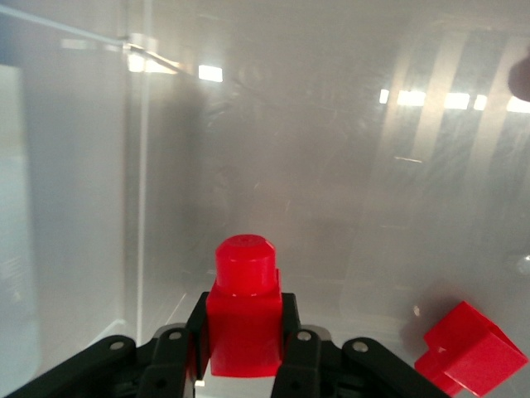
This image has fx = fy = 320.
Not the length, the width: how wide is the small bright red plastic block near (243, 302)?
~31 millimetres

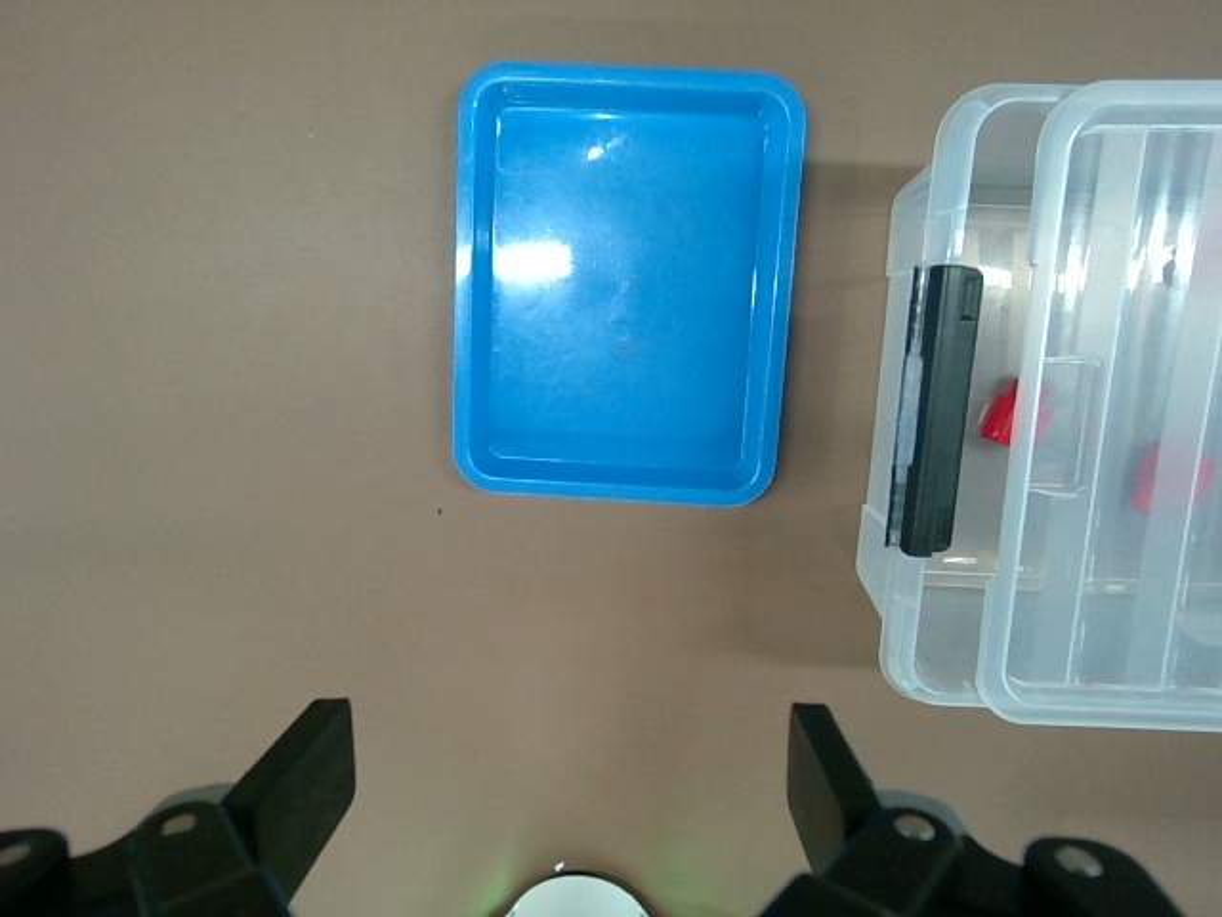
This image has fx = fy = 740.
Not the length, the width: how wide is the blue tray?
~264 millimetres

